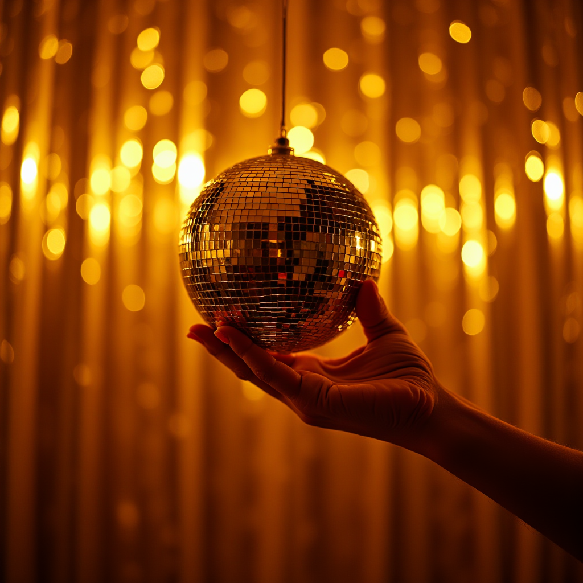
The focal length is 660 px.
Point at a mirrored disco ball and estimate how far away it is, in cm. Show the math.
Position in the image: (279, 251)
Opposite edges: (181, 237), (379, 265)
Size in pixels = √((379 − 181)² + (265 − 237)²) = 200 px
Real size ≈ 14.3 cm
Depth = focal length × real size ÷ size in pixels = 660 × 14.3 ÷ 200 = 47.2 cm
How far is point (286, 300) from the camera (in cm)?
46.8
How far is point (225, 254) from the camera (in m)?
0.467
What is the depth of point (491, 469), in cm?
55.7
